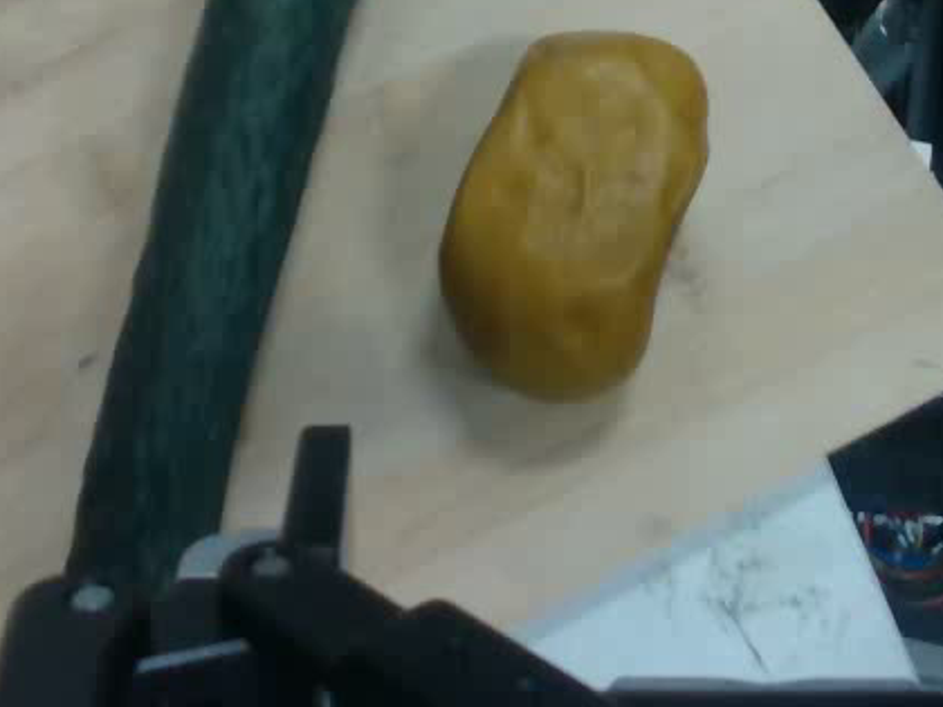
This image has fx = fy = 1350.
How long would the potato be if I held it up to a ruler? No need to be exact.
4 inches.

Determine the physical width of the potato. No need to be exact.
2 inches.

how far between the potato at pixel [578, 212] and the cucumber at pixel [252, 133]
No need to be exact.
3 inches.

